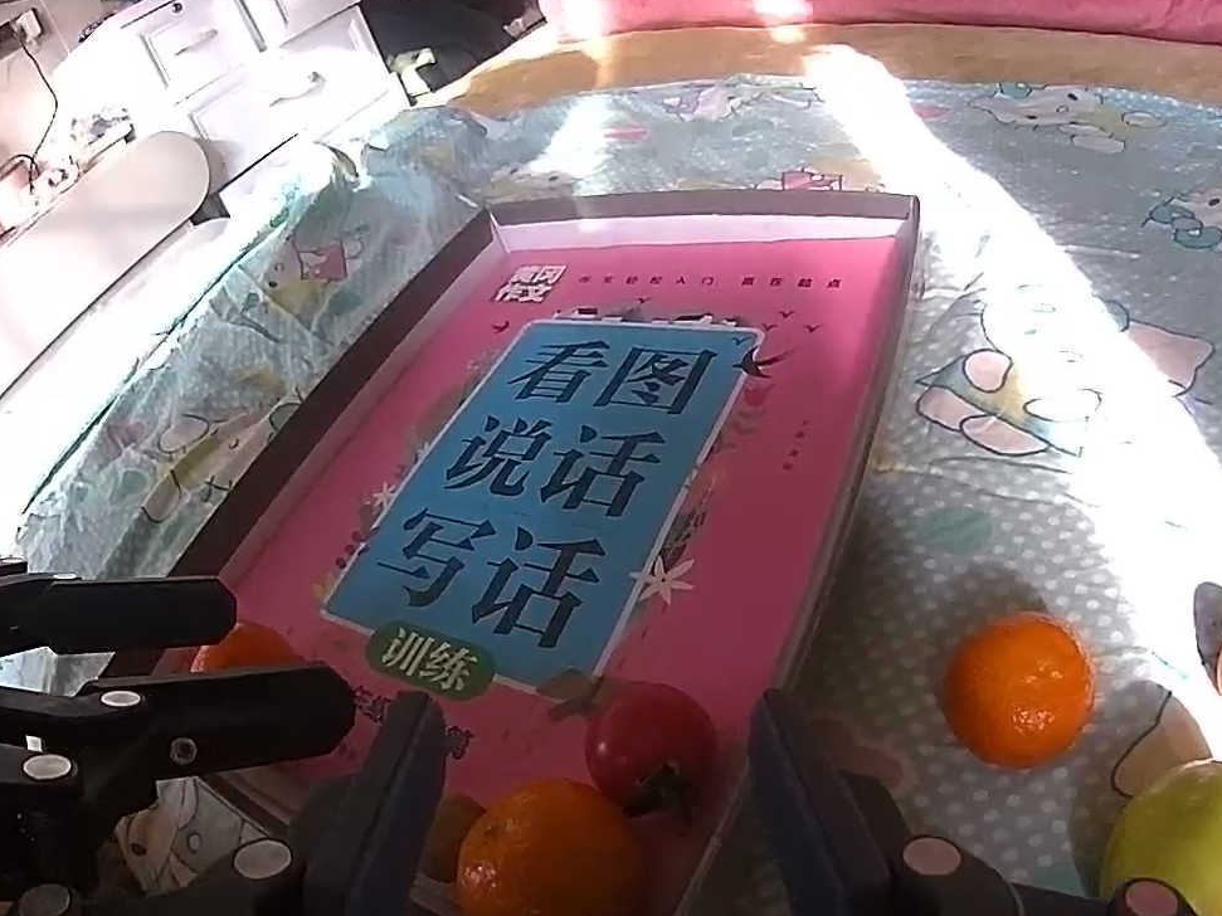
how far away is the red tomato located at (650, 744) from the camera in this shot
I'd estimate 16.9 centimetres.
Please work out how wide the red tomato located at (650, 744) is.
Something like 3.0 centimetres.
